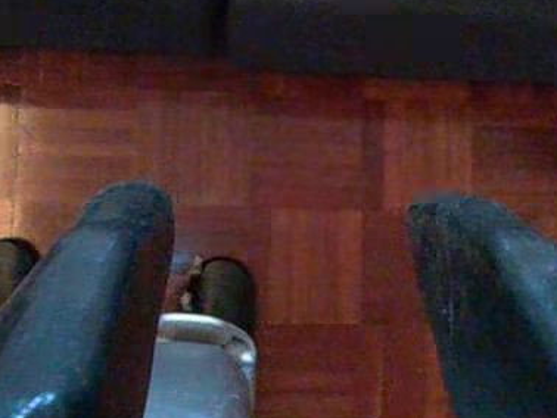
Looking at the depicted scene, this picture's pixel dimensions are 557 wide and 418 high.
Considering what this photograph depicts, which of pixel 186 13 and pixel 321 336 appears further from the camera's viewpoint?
pixel 321 336

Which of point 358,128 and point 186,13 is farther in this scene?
point 358,128

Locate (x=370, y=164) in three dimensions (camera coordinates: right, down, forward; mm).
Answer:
(108, -54, 697)

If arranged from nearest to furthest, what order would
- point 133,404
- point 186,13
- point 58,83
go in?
point 133,404, point 186,13, point 58,83

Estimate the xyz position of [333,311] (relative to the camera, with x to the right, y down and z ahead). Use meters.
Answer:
(0.063, 0.118, 0.692)

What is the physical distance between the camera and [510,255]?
0.239ft

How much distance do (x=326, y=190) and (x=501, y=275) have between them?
0.621 metres

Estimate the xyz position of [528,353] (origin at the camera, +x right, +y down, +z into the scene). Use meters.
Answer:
(0.027, 0.016, 0.065)

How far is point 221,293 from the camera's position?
662mm

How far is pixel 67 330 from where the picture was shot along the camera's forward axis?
0.059 metres

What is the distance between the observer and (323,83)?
27.42 inches

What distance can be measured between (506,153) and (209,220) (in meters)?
0.365

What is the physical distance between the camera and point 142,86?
67.1cm

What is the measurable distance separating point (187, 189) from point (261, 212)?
8.9 cm

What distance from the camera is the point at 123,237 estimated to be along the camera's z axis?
74 millimetres

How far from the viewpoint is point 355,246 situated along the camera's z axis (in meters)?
0.695

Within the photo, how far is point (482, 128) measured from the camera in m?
0.709

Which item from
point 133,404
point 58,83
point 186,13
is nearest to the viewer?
point 133,404

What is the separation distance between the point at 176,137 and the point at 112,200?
601 mm

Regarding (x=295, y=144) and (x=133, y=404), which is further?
(x=295, y=144)

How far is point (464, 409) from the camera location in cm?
8.4

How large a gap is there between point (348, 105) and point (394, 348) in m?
0.290

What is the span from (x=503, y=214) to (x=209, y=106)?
618mm
